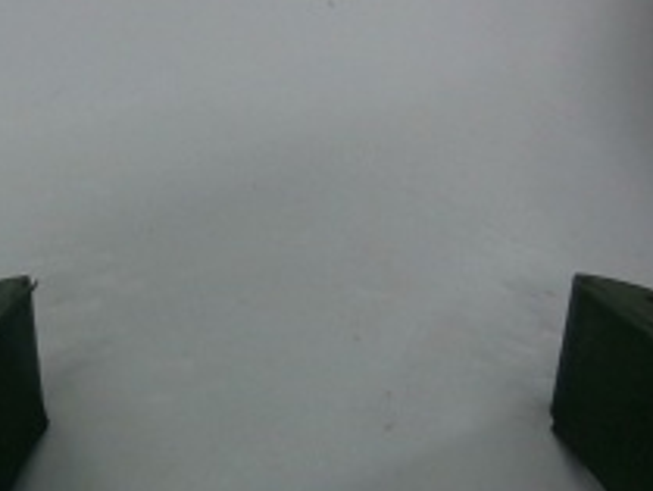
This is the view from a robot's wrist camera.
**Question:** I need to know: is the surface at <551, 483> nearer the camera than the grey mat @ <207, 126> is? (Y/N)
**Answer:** Y

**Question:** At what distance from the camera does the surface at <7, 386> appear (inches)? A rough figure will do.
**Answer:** Estimated at 3 in.

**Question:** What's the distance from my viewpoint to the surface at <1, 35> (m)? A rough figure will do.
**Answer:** Estimated at 0.14 m.

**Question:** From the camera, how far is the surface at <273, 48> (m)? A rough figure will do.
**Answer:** It's 0.15 m away.

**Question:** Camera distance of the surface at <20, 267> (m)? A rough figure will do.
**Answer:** About 0.12 m from the camera.

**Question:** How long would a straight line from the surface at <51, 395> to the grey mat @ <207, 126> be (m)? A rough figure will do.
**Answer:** They're about 0.06 m apart.

